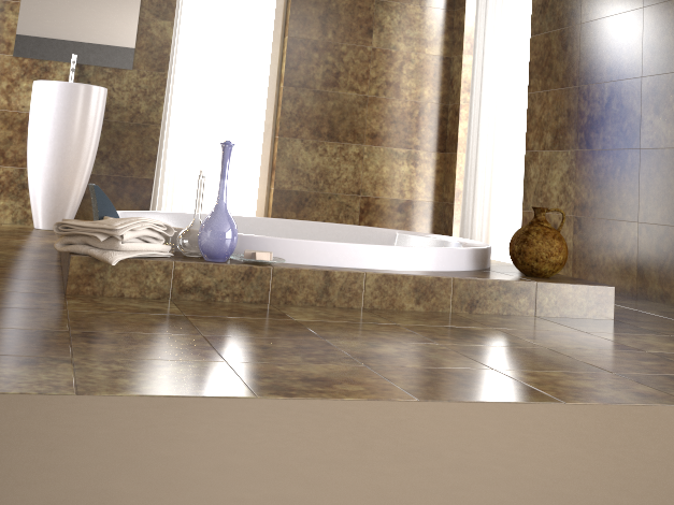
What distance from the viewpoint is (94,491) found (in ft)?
4.28

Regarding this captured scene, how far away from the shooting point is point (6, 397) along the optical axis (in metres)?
1.74

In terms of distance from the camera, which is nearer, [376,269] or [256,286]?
[256,286]

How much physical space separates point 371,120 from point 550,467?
17.2 ft

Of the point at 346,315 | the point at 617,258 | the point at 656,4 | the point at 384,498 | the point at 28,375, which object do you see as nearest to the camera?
the point at 384,498

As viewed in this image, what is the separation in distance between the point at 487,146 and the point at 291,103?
1.40 meters

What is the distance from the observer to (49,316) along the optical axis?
2.63 m

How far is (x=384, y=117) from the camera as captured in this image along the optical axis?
671cm

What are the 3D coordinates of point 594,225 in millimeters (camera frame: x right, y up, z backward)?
(1353, 148, -4994)

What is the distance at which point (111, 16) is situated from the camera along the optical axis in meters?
6.07

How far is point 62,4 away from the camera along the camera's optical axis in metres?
5.97

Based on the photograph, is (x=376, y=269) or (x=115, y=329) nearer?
(x=115, y=329)

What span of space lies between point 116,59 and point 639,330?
13.1 ft

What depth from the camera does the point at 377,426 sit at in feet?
5.81

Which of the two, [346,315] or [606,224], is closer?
[346,315]

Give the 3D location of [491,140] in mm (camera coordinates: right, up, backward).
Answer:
(1009, 720, -6066)

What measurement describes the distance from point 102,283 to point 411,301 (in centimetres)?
107

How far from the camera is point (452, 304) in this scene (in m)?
3.47

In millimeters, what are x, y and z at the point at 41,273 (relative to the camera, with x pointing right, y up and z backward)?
(-1098, -70, -3576)

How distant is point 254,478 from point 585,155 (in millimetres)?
4031

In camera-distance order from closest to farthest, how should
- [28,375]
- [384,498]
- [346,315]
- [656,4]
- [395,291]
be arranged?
[384,498] → [28,375] → [346,315] → [395,291] → [656,4]

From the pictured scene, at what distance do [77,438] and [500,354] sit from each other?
140 centimetres

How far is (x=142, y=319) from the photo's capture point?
2.71 metres
